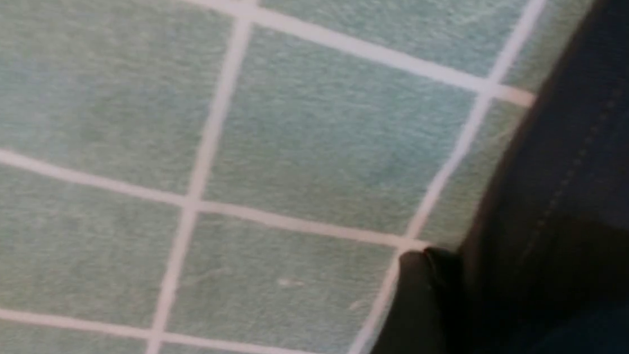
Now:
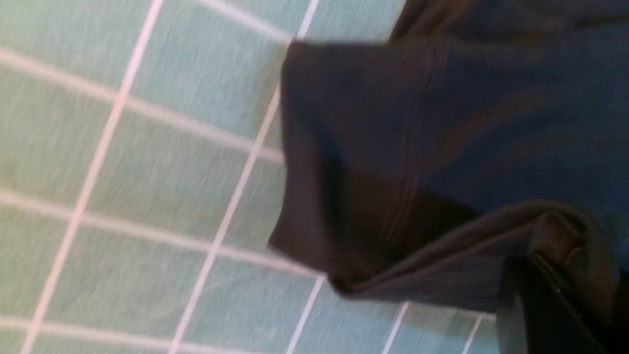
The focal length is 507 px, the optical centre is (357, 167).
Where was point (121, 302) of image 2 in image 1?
out of view
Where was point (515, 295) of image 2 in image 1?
on the gripper
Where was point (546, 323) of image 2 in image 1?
on the gripper
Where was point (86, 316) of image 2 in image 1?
out of view
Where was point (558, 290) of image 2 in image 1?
on the gripper
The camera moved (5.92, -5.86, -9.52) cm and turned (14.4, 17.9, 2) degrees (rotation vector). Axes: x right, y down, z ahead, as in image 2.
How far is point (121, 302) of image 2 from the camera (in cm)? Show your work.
Match in image 1: out of view, so can't triangulate
Depth by eye: about 18.3 cm
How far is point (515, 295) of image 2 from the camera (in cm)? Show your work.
Match in image 1: it moves with the camera, so can't triangulate
Depth by eye: about 10.3 cm
